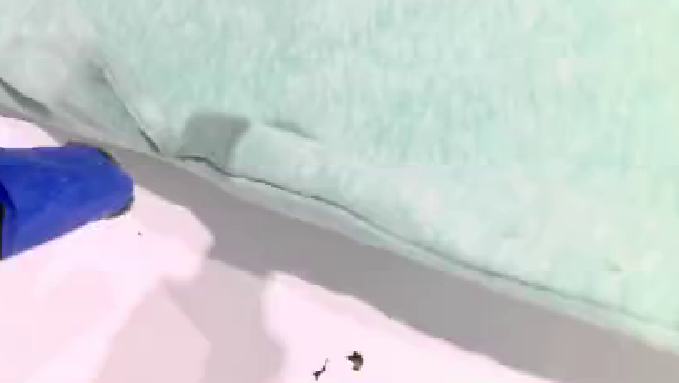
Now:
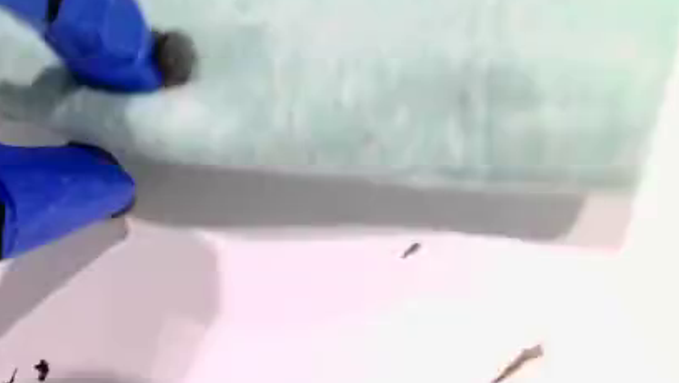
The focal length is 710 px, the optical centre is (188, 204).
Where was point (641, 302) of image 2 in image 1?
out of view
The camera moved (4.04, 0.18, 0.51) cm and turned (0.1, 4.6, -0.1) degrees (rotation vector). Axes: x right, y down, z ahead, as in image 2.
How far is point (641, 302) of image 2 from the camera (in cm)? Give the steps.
Same point in image 1: out of view, so can't triangulate
Estimated depth ~ 9.3 cm
